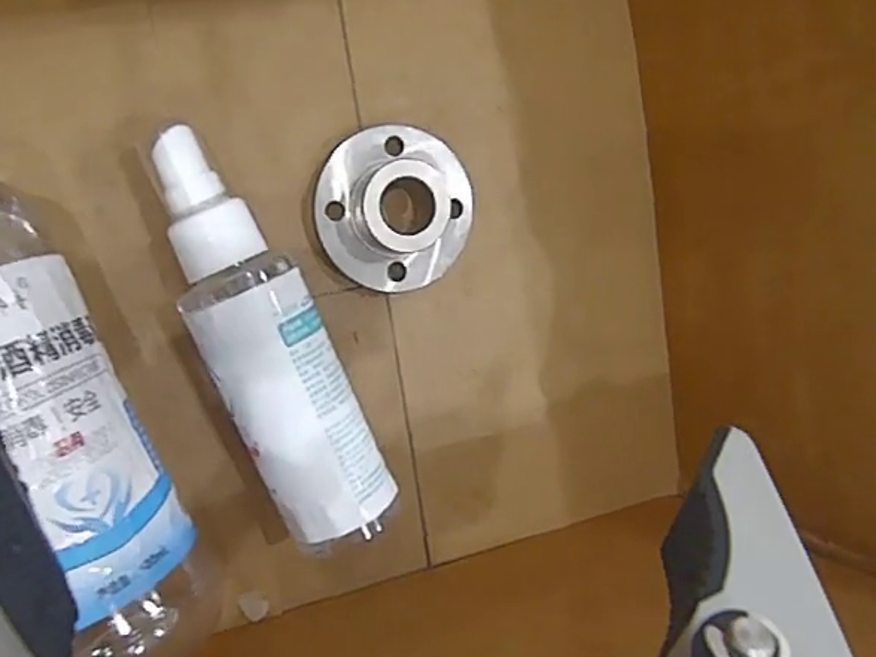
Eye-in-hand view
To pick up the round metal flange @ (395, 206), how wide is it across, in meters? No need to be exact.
Approximately 0.06 m
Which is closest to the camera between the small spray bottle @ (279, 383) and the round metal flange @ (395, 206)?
The small spray bottle
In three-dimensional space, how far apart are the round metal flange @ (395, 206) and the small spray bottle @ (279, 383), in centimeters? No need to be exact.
Approximately 8 cm
